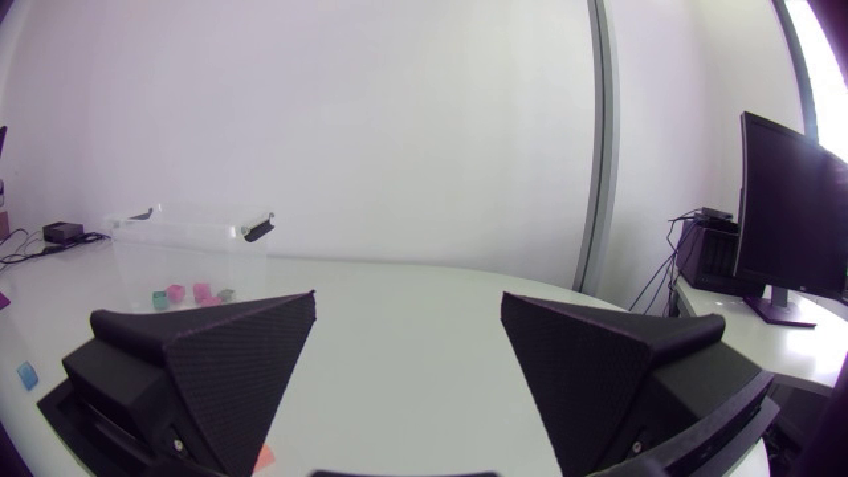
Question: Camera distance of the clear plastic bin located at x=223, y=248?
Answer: Approximately 322mm.

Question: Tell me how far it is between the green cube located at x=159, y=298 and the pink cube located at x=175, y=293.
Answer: Approximately 43mm.

